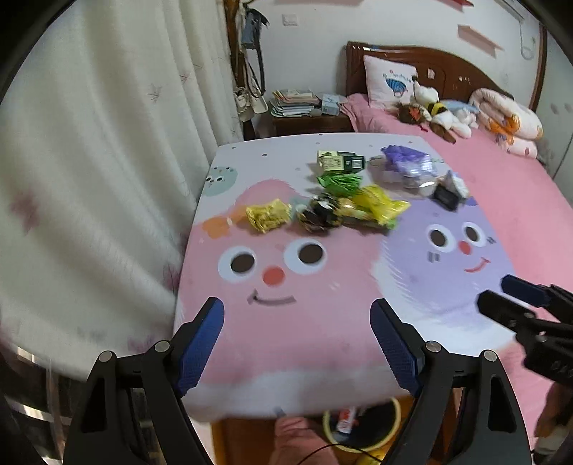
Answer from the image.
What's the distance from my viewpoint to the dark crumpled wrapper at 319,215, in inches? 14.6 in
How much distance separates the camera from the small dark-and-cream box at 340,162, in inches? 17.3 in
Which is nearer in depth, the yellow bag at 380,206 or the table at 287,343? the table
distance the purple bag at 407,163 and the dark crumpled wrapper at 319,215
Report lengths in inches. 9.4 in
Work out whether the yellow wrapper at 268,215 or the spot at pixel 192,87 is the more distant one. the spot at pixel 192,87
